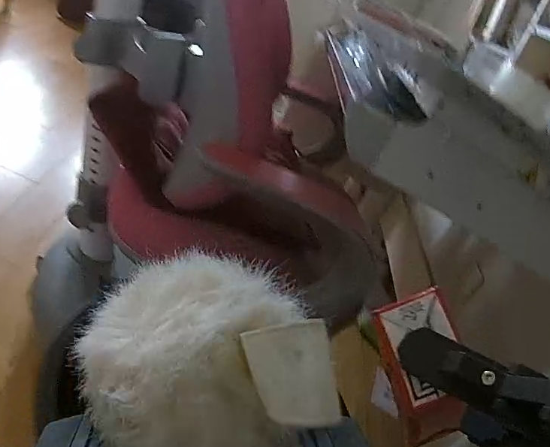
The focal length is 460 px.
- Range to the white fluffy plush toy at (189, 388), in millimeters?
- 90 mm
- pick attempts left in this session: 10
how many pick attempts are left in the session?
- There are 10 pick attempts left.
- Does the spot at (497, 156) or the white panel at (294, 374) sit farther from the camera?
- the spot at (497, 156)
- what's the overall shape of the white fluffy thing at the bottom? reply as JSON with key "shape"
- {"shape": "round"}
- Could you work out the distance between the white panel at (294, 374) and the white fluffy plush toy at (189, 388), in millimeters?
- 22 mm
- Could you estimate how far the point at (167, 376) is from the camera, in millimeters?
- 90 mm
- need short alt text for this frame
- Fluffy white object near a red and grey chair
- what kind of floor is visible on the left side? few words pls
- shiny light brown floor
